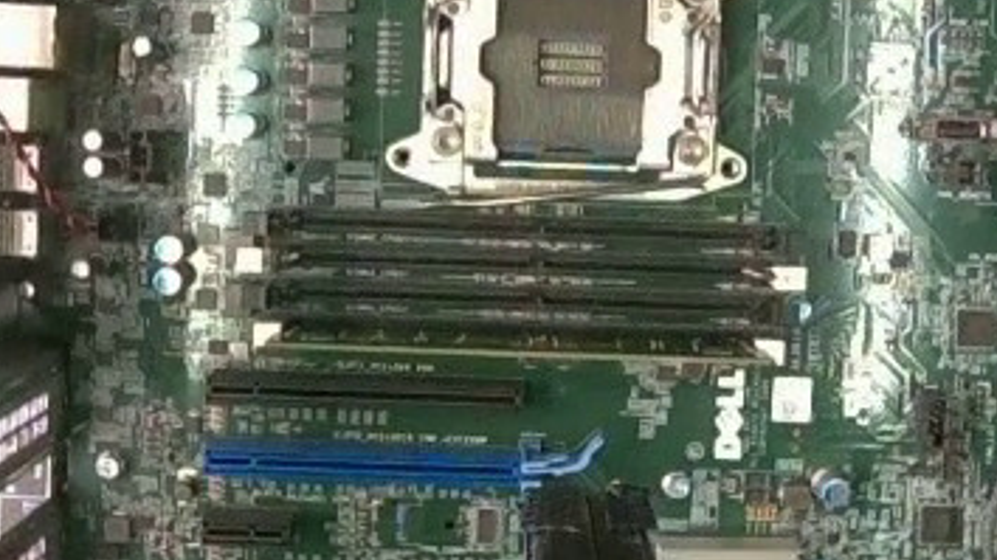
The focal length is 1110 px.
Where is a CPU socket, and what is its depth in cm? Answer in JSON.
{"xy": [570, 40], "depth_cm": 31.7}
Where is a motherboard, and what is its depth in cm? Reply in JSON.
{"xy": [513, 139], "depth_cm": 31.7}
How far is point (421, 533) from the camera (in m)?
0.32
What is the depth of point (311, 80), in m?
0.31
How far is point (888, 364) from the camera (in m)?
0.32
